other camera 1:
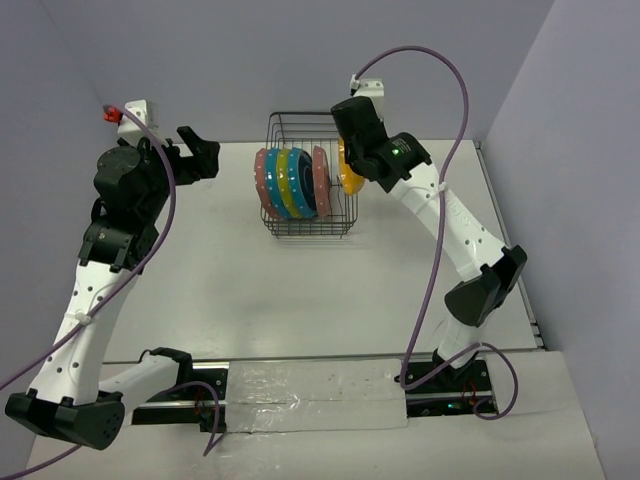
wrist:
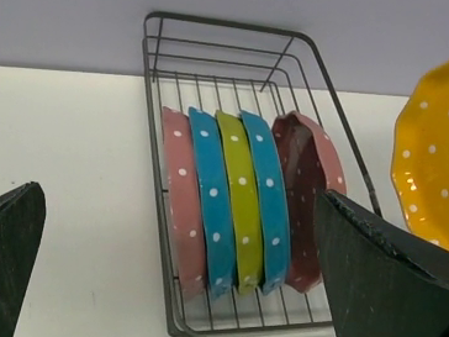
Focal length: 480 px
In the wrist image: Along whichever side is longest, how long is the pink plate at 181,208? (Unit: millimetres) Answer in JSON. {"value_mm": 172}
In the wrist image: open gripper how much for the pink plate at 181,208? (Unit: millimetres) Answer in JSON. {"value_mm": 26}
